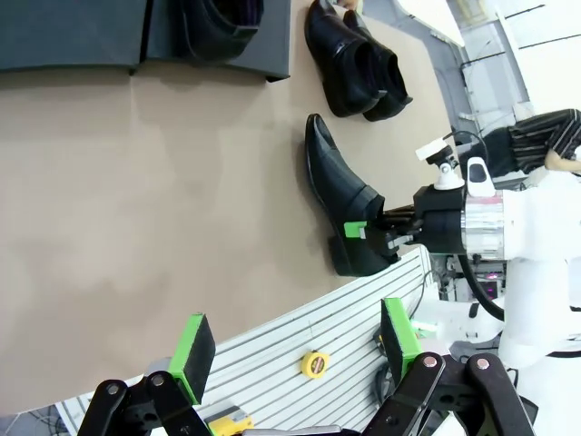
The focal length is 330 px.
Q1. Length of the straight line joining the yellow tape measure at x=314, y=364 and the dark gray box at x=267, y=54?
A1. ~60.4 centimeters

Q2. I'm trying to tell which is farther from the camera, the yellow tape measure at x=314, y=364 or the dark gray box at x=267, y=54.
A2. The yellow tape measure is more distant.

